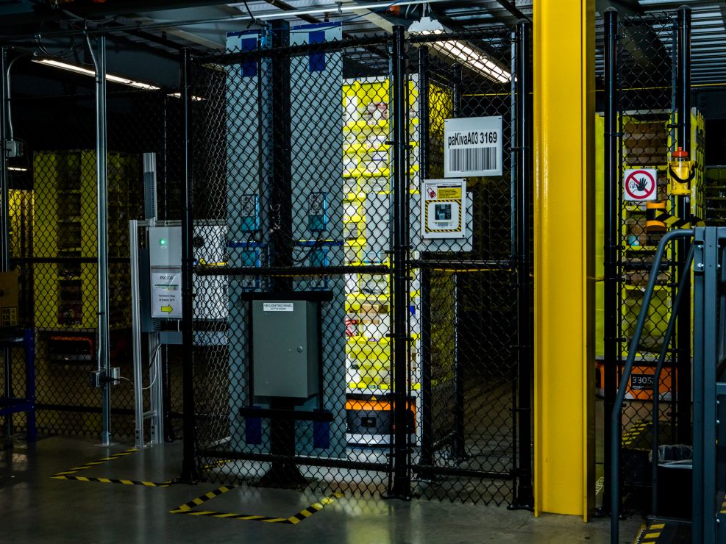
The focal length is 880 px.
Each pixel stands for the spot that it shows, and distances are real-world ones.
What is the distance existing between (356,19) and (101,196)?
4.81 metres

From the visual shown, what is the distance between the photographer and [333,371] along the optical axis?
7290mm

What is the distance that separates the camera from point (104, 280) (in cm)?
858

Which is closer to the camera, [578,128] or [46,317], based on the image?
[578,128]

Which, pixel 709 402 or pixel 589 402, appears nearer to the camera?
pixel 709 402

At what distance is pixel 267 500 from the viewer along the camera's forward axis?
6620 millimetres

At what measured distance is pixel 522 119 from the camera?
20.1 feet

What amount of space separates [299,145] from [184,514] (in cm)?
302

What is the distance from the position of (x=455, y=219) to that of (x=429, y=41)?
1.32m

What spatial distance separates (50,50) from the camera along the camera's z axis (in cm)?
1195

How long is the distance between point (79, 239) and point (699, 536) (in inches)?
501

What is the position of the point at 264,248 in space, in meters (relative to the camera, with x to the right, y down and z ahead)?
(-0.80, -0.19, 7.14)

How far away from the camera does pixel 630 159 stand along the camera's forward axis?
1100 cm

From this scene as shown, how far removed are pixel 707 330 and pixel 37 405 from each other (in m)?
7.19

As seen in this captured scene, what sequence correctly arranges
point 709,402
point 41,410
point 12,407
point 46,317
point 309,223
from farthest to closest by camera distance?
point 46,317 > point 41,410 > point 12,407 > point 309,223 > point 709,402

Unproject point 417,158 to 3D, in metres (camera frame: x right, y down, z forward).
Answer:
(0.47, -0.98, 7.58)

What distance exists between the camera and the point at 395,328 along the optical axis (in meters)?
6.44

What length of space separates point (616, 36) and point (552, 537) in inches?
134

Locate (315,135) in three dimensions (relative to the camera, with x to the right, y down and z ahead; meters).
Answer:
(-0.40, -1.15, 7.40)

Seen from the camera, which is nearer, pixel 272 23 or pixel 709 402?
pixel 709 402

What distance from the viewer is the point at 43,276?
598 inches

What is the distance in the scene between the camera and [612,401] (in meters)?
6.36

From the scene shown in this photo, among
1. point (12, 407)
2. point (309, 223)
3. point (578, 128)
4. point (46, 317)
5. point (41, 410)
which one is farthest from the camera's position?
point (46, 317)
